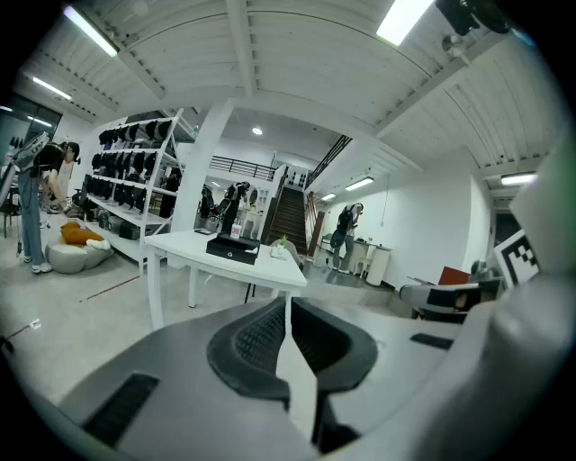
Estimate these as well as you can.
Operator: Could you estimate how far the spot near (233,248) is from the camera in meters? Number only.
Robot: 0.60
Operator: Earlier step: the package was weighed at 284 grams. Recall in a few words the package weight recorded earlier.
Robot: 284 grams
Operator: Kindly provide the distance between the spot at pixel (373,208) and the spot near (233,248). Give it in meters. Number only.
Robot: 3.87
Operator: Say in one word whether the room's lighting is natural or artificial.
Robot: Artificial
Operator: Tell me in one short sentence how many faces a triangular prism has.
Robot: A triangular prism has five faces.
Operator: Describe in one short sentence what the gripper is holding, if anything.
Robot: The gripper doesn't appear to be holding any object.
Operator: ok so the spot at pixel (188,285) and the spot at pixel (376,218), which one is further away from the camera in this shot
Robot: spot at pixel (376,218)
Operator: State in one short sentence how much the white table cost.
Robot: I can't tell the table's price from a photo.
